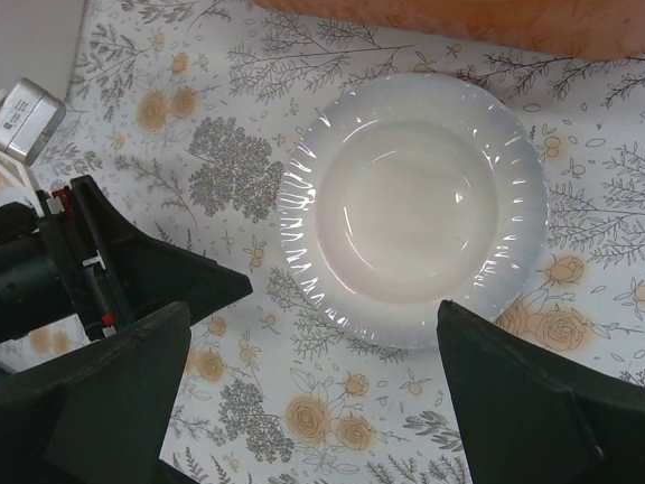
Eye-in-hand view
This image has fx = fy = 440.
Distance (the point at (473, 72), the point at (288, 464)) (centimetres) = 34
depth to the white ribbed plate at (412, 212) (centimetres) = 32
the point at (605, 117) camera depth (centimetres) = 28
